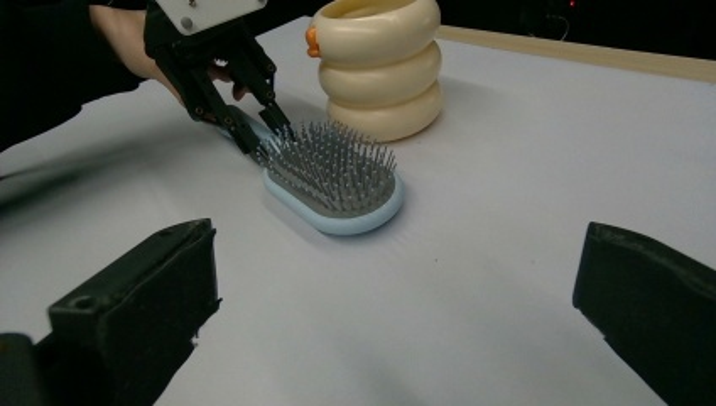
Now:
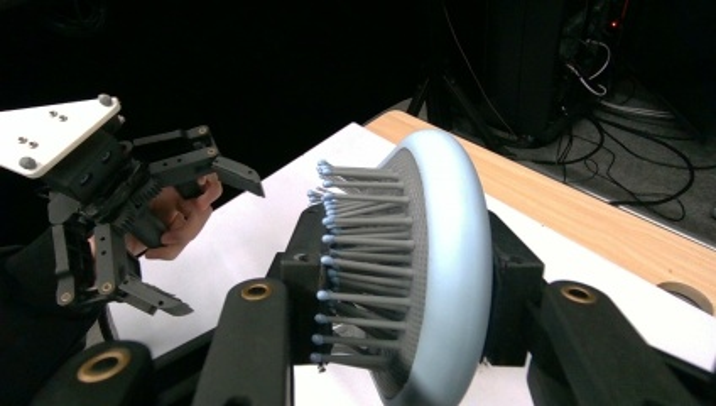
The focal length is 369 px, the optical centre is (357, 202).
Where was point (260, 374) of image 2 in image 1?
on the gripper
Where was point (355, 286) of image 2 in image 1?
moved
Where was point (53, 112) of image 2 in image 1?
out of view
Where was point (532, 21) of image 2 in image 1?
out of view
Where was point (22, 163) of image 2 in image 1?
moved
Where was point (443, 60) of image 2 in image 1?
hidden
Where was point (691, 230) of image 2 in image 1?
hidden
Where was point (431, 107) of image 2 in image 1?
hidden
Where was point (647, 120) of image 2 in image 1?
hidden
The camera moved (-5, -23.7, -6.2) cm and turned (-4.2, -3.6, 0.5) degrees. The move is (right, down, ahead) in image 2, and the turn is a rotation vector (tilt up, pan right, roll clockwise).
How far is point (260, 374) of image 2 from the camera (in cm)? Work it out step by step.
In image 1: it moves with the camera, so can't triangulate
Estimated depth ≈ 5.1 cm
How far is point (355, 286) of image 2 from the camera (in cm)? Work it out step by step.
In image 1: it moved, so can't triangulate
Estimated depth ≈ 8.3 cm
